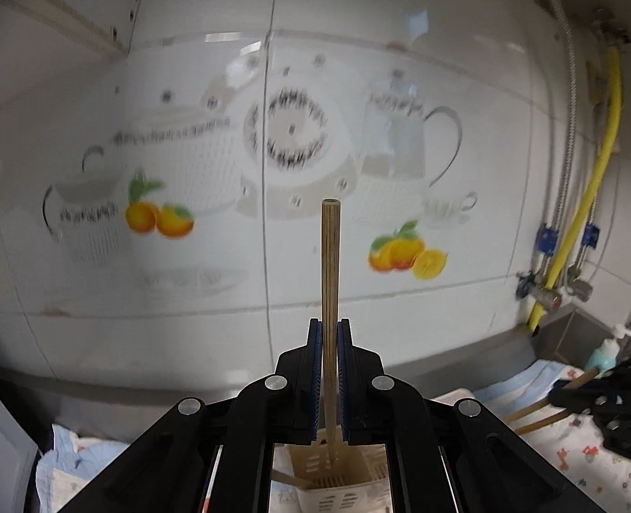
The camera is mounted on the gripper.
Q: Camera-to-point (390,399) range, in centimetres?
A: It's 7.1 cm away.
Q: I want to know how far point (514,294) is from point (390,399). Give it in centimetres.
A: About 41.4 cm, straight-line.
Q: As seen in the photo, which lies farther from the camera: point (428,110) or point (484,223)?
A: Point (484,223), I'd say.
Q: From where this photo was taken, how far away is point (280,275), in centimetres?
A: Point (280,275) sits about 25.9 cm away.
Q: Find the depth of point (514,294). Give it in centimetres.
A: Maybe 36.2 cm.
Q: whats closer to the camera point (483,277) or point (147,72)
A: Point (147,72), I think.
